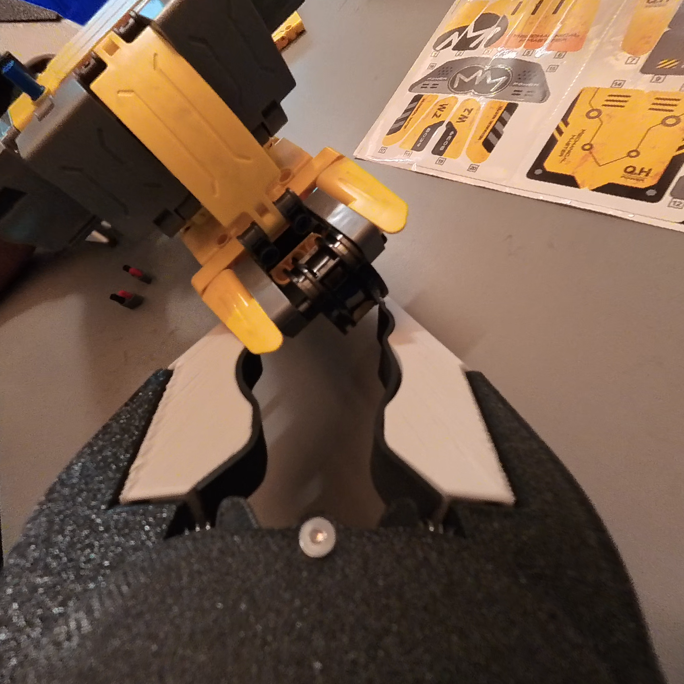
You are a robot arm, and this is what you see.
[INFO] foreground pick, the spot at pixel (x=625, y=490) vs the spot at pixel (x=573, y=480): the spot at pixel (x=573, y=480)
[INFO] direct distance the spot at pixel (x=338, y=160)–the spot at pixel (x=216, y=23): 47 millimeters
[INFO] nearer to lens (the spot at pixel (x=38, y=193) / the spot at pixel (x=550, y=182)): the spot at pixel (x=38, y=193)
[INFO] distance between the spot at pixel (x=625, y=490) and the spot at pixel (x=573, y=480): 70 millimeters
[INFO] nearer the camera, the spot at pixel (x=338, y=160) or the spot at pixel (x=216, y=23): the spot at pixel (x=216, y=23)
[INFO] line length the spot at pixel (x=550, y=182) to the spot at pixel (x=500, y=297): 61 millimeters
